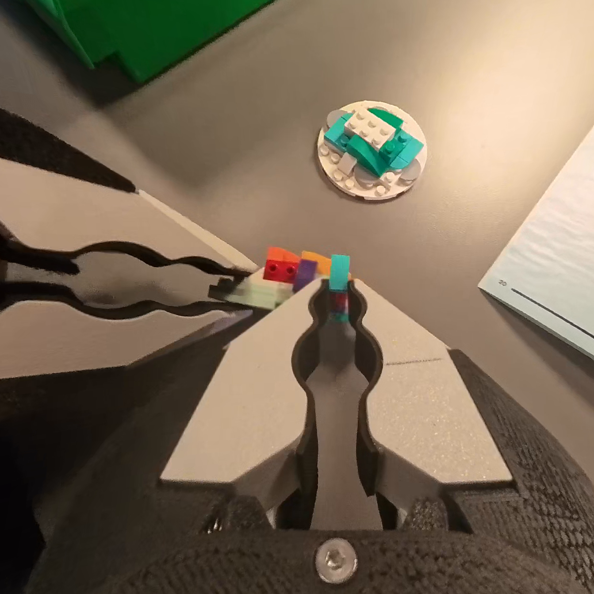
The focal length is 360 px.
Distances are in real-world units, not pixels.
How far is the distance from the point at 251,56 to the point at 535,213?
19.8cm

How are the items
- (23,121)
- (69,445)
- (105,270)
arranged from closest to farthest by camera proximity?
(23,121) → (69,445) → (105,270)

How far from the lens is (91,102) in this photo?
23.2 centimetres

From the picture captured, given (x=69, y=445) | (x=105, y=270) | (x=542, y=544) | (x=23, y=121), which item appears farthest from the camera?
(x=105, y=270)

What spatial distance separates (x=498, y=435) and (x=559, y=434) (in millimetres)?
138

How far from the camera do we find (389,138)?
0.196 metres

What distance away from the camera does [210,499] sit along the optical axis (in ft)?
0.205

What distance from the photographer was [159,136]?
0.223 meters

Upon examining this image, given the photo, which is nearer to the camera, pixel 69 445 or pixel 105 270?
pixel 69 445

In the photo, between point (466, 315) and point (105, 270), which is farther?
point (105, 270)

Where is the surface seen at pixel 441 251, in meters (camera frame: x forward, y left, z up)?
(0.192, -0.082, 0.025)

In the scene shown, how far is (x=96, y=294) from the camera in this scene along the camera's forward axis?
19.8 cm

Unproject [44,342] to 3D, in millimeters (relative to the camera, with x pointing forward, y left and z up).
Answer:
(126, 80, -15)

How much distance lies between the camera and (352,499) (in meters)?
0.161

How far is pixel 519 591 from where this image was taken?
0.042m

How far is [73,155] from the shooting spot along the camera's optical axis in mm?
125

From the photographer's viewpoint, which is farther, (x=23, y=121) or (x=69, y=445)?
(x=69, y=445)

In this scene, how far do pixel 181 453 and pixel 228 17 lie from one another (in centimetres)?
25.9

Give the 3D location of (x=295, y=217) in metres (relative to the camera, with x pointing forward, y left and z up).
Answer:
(0.204, -0.001, 0.044)

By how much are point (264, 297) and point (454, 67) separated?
19.7 centimetres

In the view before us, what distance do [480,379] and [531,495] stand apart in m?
0.029

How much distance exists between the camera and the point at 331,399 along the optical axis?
0.572 feet

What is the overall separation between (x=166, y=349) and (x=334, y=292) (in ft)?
0.241
